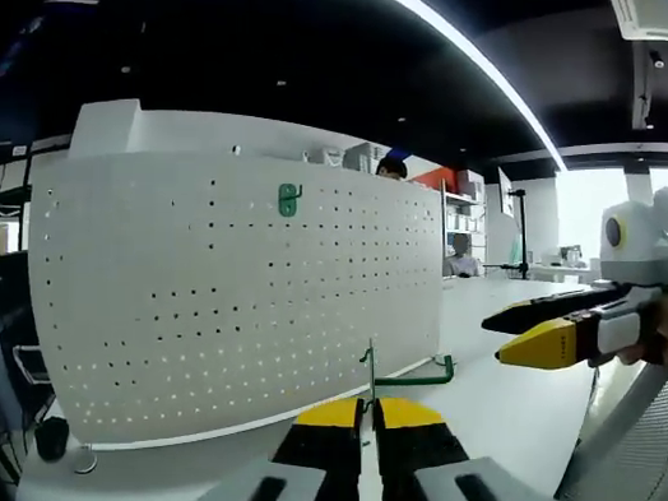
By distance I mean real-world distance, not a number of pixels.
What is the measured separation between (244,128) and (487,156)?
162.43 inches

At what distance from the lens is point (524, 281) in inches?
63.71

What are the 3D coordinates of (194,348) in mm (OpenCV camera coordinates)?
(-175, 115, 284)

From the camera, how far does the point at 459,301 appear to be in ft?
3.661

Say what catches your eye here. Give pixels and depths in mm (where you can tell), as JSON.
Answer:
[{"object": "white table", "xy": [501, 407], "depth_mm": 305}, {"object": "white pegboard mounting plate", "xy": [232, 305], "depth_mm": 314}, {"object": "green hook assembly", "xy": [413, 380]}]

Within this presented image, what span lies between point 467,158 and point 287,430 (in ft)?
16.774

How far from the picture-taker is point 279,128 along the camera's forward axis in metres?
2.949

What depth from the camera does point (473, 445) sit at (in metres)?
0.238

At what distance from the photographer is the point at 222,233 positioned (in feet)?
1.010

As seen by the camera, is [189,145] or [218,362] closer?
[218,362]

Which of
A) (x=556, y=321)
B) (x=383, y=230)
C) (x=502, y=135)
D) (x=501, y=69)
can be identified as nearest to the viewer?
(x=556, y=321)

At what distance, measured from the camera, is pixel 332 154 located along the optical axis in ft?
9.336

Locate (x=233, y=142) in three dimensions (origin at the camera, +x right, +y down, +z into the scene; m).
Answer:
(-1.120, -1.194, 2.667)

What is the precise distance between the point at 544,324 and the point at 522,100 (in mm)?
3145

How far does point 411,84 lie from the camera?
2554 mm

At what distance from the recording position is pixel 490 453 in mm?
214

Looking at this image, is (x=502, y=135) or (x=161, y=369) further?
(x=502, y=135)

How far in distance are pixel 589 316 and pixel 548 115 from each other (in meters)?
4.279
